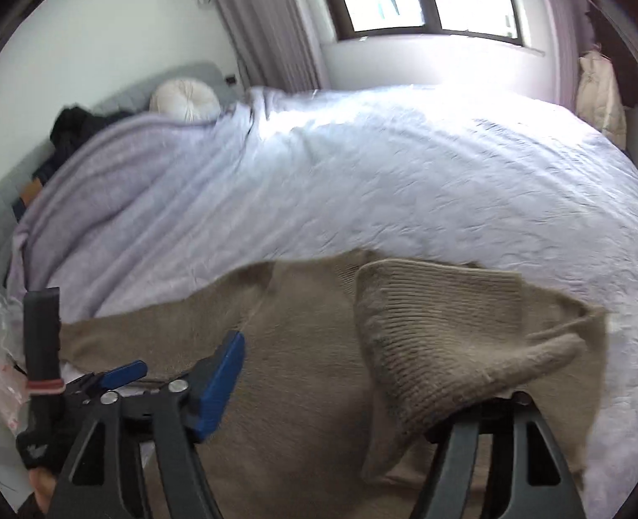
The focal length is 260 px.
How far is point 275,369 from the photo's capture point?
0.243 m

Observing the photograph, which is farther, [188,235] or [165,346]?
[188,235]

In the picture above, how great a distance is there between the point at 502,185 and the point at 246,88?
201.7 cm

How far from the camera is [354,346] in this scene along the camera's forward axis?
24.3 cm

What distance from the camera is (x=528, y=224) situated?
0.944 ft

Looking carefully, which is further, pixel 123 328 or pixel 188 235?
pixel 188 235

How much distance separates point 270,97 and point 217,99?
272 mm

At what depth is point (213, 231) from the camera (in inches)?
19.52

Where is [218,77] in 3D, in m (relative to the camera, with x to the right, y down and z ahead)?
(-0.592, -1.093, 1.172)

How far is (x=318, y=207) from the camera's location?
450 mm

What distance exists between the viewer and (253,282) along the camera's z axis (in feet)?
1.096

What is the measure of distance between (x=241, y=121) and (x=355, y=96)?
0.533m

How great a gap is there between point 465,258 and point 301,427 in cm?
26.8

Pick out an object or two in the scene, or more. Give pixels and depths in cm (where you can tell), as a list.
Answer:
- round white cushion (183, 98): 86.6 cm
- sweater (289, 385): 22.8 cm
- window (426, 8)

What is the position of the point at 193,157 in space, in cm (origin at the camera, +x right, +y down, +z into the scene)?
(-40.2, -33.2, 71.4)

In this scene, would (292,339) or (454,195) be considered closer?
(292,339)

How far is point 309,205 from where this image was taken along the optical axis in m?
0.463

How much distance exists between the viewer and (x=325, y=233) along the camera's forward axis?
15.55 inches
